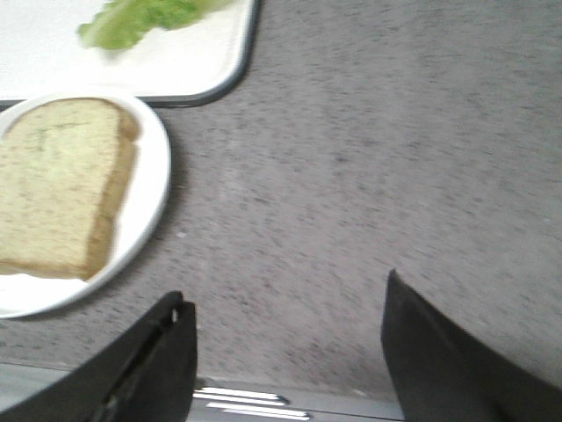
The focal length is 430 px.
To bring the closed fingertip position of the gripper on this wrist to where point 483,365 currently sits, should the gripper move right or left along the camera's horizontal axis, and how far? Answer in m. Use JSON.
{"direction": "right", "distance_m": 0.032}

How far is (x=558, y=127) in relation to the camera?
278 millimetres

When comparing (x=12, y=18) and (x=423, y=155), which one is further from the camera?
(x=12, y=18)

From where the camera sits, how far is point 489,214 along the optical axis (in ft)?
0.843

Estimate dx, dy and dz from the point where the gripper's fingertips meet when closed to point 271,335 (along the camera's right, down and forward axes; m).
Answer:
(-0.007, 0.044, 0.127)

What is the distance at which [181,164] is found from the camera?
315 millimetres

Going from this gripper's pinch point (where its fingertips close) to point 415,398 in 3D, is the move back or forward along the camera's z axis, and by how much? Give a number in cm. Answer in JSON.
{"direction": "back", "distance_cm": 2.4}

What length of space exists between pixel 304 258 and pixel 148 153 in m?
0.138

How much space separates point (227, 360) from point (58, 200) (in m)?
0.155

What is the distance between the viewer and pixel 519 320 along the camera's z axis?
0.225m

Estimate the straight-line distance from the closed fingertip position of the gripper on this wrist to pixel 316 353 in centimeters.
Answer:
13.0

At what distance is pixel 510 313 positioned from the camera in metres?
0.228

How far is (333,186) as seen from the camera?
28.4cm

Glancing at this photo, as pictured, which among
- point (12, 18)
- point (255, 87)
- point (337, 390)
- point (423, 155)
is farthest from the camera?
point (12, 18)

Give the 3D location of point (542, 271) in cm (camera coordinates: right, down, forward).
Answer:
(14.3, 3.8, 23.6)

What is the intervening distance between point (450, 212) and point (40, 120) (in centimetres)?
30.1

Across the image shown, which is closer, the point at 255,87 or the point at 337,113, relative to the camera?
the point at 337,113

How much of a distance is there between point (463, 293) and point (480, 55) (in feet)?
0.601

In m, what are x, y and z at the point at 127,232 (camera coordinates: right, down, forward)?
(-0.098, 0.021, 0.283)

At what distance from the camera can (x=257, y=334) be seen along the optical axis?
24.5 centimetres

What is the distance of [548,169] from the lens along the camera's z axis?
265 mm

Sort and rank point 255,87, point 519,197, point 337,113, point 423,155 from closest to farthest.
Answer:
point 519,197, point 423,155, point 337,113, point 255,87

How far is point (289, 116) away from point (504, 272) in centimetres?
17.5

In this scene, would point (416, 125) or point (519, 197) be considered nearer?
point (519, 197)

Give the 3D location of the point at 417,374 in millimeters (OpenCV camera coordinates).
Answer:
(29, 36, 91)

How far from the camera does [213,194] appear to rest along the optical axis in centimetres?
29.8

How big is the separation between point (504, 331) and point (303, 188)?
0.460 ft
